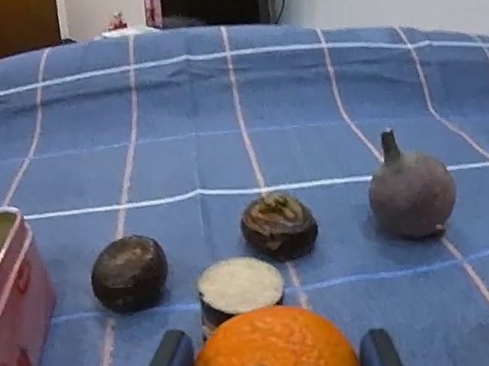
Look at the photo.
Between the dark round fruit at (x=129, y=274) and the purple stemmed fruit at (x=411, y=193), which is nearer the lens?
dark round fruit

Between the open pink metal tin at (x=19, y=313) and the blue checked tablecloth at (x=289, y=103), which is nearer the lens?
open pink metal tin

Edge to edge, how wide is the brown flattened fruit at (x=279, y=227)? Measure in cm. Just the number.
3.7

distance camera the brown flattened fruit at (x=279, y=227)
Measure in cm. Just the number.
22.9

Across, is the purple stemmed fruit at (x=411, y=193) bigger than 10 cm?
No.

